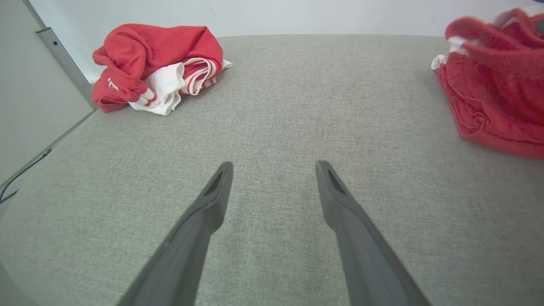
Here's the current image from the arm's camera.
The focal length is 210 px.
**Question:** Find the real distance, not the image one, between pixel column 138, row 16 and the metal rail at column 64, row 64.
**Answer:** approx. 0.314 m

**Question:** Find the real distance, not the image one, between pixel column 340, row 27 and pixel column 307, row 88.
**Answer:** approx. 0.433 m

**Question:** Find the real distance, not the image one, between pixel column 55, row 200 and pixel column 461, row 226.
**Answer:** approx. 0.344 m

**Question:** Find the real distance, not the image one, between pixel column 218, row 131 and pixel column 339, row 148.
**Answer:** approx. 0.119 m

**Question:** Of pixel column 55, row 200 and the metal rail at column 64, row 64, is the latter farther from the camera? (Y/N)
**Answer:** Y

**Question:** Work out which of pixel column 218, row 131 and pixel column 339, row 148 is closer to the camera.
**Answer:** pixel column 339, row 148

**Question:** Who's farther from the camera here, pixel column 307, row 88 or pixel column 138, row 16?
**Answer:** pixel column 138, row 16

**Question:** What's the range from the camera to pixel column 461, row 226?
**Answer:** approx. 0.138 m

